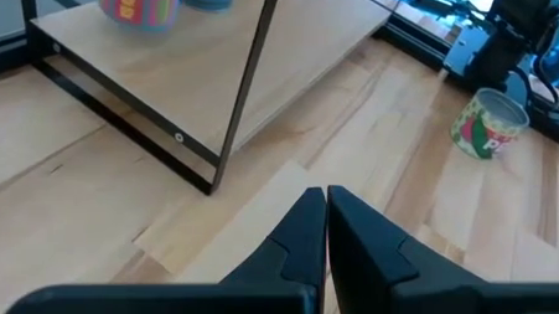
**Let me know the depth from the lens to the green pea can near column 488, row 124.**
Approx. 437 mm.

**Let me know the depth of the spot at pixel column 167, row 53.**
Approx. 343 mm.

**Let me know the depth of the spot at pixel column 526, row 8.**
Approx. 477 mm.

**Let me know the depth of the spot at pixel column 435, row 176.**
Approx. 418 mm.

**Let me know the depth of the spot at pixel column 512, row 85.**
Approx. 572 mm.

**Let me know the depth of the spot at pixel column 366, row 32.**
Approx. 498 mm.

